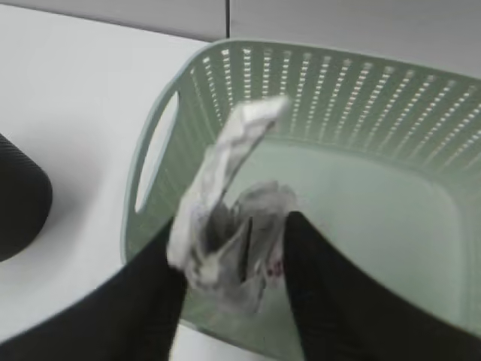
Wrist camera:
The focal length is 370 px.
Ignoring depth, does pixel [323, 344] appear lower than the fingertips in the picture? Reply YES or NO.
YES

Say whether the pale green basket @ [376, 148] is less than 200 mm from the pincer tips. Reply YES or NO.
YES

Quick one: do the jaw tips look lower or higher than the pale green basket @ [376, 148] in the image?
lower

